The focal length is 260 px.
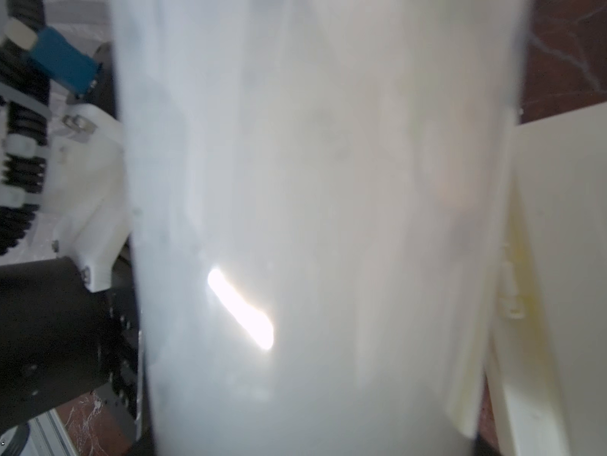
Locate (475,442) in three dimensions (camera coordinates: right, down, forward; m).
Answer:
(0.039, 0.045, 0.056)

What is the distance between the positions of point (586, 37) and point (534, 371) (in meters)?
0.201

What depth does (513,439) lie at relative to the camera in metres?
0.158

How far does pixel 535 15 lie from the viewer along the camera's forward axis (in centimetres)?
17.3

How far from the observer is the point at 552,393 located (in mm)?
152

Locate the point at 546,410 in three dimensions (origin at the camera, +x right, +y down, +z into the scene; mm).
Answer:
(149, 104, 152)

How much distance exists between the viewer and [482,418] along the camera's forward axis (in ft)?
0.541

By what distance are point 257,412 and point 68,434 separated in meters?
0.495

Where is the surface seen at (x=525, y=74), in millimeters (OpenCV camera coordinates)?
(153, -98, 173)

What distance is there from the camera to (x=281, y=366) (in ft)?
0.301

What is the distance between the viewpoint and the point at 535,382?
0.511 feet

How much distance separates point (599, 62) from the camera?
0.516 ft

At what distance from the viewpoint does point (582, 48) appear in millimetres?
161

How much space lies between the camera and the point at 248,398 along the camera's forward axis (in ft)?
0.310
